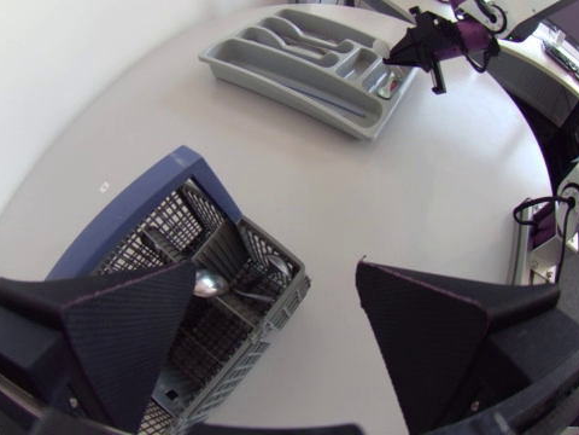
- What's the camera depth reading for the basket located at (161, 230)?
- Around 0.247 metres.
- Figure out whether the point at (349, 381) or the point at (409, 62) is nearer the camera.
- The point at (349, 381).
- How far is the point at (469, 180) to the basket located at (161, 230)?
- Around 0.433 metres.
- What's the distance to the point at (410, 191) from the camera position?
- Around 0.358 metres.
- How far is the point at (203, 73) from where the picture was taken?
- Around 0.495 metres.
